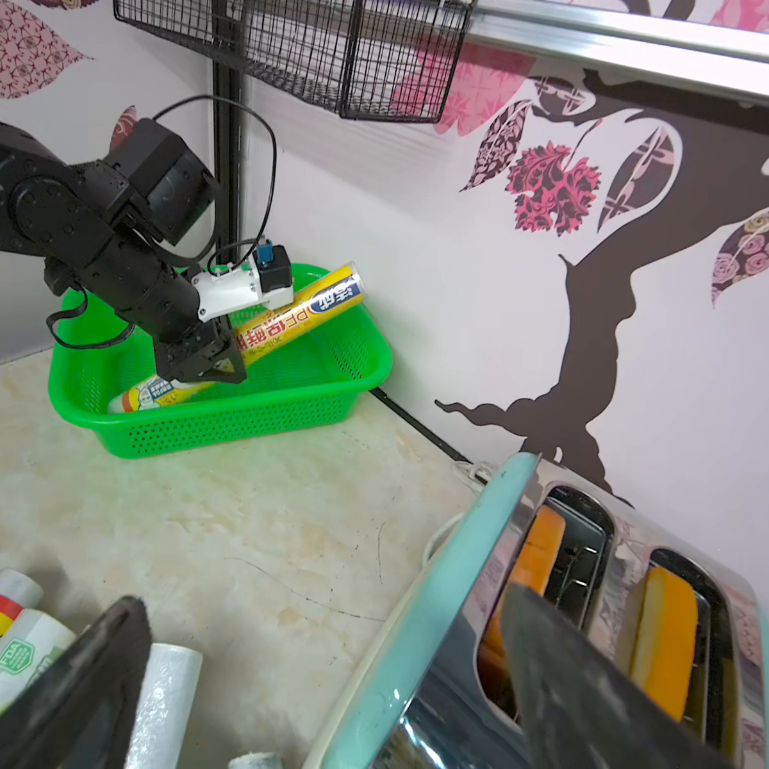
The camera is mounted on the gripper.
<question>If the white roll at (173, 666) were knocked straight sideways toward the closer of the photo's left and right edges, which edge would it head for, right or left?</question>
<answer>left</answer>
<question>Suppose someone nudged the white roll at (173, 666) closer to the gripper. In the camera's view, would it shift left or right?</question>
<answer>right</answer>
